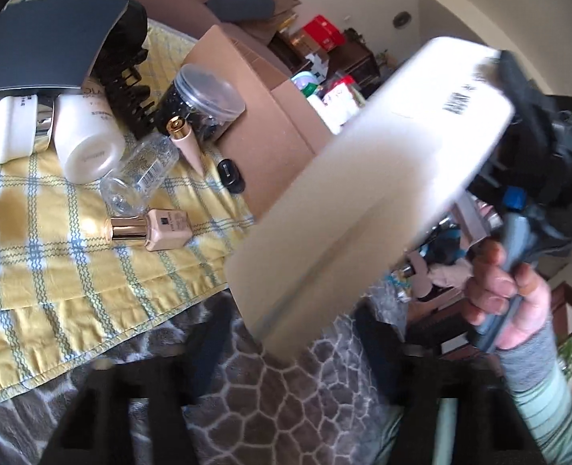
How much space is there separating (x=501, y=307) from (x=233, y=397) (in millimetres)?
205

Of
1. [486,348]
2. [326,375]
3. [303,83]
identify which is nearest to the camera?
[486,348]

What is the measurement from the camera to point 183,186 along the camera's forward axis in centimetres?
19.7

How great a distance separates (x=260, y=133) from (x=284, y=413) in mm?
265

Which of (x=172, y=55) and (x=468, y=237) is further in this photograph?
(x=468, y=237)

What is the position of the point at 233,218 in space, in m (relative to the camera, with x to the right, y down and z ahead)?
(-0.050, -0.013, 0.231)

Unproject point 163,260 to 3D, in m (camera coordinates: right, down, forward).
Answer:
(-0.081, 0.018, 0.149)

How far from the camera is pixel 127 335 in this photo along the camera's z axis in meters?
0.107

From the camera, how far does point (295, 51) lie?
1404mm

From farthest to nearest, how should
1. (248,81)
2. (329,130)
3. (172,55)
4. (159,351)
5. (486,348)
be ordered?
1. (329,130)
2. (172,55)
3. (248,81)
4. (486,348)
5. (159,351)

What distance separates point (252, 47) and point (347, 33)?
5.517ft

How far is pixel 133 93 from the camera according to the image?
15.7 cm

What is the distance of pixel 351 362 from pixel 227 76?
0.390 metres

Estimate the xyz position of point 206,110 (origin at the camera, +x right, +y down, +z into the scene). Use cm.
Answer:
(-6.9, -10.5, 18.8)

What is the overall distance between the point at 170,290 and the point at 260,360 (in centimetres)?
8.5

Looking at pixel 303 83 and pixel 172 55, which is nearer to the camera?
pixel 172 55

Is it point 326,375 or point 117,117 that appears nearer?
point 117,117

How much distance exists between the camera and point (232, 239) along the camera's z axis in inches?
8.43

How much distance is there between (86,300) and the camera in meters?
0.096

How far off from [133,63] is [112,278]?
0.194 m

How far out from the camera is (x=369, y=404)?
9.32 inches

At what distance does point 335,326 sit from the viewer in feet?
0.902

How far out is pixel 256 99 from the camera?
251mm
